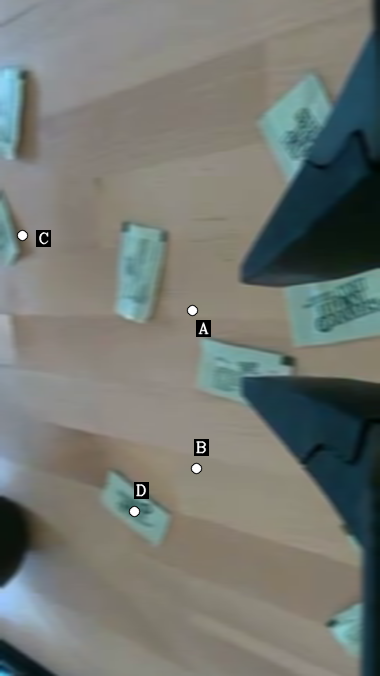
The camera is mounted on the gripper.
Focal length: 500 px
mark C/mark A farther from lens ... Mark C.
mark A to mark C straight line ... 174 mm.
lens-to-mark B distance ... 332 mm.
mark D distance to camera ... 375 mm.
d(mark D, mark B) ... 80 mm.
